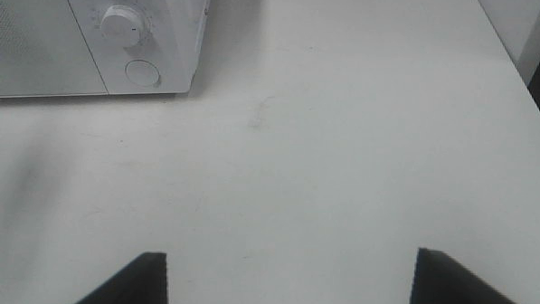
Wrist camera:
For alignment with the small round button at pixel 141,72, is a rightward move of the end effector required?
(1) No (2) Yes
(1) No
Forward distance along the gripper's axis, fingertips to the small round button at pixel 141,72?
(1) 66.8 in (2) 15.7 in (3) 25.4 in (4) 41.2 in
(2) 15.7 in
